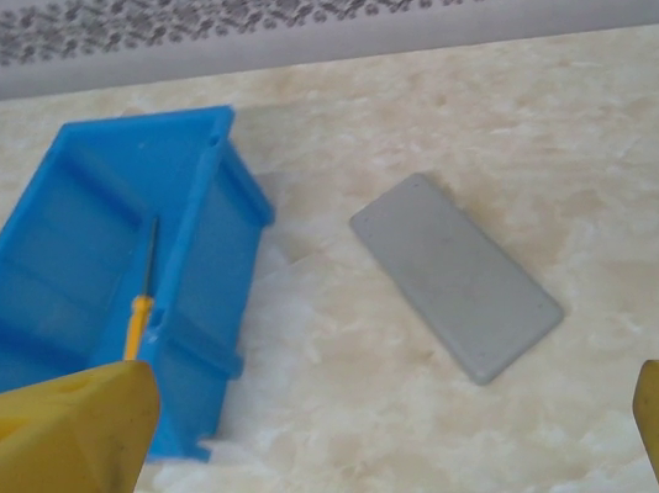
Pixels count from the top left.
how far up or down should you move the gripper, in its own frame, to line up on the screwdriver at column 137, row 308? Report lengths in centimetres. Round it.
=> down 18
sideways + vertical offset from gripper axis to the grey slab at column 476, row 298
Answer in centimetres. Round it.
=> right 6 / down 14
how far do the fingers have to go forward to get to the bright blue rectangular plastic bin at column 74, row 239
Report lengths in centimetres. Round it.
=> 27
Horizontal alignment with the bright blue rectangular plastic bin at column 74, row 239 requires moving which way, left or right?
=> left
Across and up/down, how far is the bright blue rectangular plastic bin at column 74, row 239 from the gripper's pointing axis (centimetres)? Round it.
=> left 26 / down 12
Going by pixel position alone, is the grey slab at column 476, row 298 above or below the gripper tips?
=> above
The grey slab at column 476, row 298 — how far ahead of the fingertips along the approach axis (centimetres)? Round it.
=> 22
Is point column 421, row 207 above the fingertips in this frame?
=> yes
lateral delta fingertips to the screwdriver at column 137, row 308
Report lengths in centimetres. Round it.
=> left 21
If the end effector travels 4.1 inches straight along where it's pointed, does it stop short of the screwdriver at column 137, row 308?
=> yes
